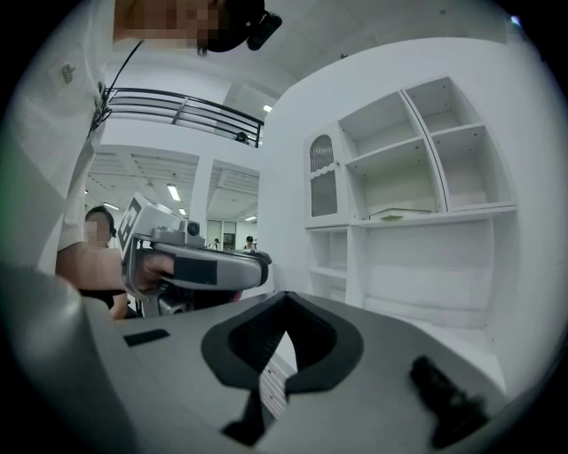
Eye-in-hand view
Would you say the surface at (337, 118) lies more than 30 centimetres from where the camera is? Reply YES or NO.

YES

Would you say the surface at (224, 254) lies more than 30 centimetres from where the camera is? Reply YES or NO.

NO

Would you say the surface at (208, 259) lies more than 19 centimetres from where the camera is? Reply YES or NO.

NO

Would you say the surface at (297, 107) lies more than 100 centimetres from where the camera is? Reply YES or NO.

YES

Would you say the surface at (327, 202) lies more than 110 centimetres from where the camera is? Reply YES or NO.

NO

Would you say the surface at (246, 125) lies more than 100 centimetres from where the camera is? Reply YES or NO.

YES

